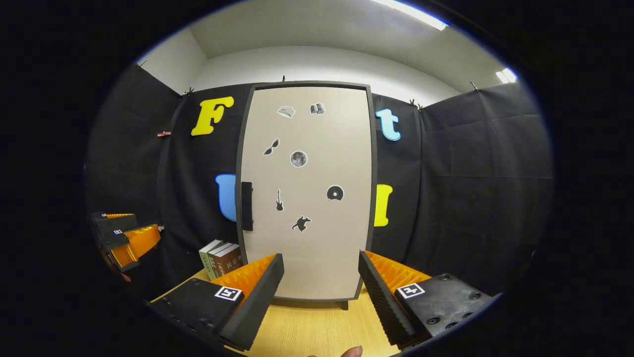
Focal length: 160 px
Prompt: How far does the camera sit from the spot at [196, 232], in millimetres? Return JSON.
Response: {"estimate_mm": 733}

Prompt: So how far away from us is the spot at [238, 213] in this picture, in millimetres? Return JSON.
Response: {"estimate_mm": 385}

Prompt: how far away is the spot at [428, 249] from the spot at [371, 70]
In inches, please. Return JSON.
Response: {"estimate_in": 70.2}

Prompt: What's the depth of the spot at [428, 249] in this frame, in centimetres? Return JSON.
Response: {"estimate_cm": 89.4}

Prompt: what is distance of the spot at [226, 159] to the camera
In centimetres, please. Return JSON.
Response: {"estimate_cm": 80.3}

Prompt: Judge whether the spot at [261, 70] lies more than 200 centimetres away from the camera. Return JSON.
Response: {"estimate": false}

